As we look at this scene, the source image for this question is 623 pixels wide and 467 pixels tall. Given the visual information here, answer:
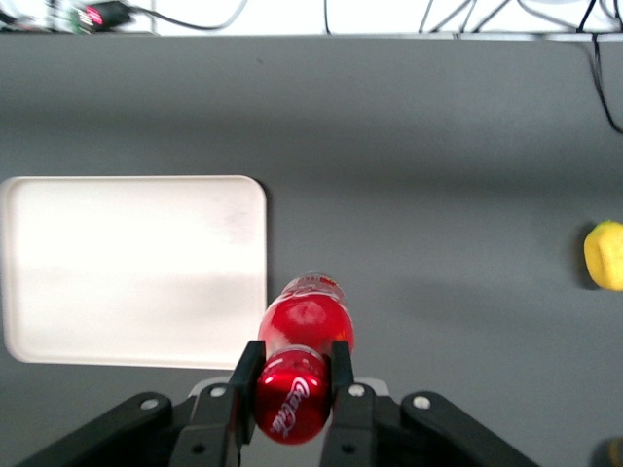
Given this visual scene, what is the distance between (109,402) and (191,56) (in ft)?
1.655

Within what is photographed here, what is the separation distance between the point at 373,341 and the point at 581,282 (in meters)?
0.288

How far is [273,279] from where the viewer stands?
0.517 m

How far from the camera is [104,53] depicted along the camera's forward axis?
1.678 ft

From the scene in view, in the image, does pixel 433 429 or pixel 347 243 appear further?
pixel 347 243

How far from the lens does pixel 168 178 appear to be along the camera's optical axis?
0.515 metres

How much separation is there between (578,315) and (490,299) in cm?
11.9

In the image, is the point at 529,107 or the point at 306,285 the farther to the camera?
the point at 529,107

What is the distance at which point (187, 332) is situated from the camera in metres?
0.527

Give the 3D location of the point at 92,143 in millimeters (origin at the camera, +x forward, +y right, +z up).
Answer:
(519, -311, 127)

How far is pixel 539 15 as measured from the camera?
48.0 cm

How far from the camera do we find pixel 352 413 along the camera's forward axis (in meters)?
0.097

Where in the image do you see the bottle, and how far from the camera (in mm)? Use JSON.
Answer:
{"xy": [299, 361], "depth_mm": 127}

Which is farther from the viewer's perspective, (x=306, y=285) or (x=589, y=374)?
(x=589, y=374)

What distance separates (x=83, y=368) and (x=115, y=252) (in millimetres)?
178

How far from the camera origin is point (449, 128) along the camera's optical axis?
19.37 inches

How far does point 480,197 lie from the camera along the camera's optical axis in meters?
0.495

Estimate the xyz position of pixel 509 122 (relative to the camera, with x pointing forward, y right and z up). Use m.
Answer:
(0.487, 0.253, 0.147)
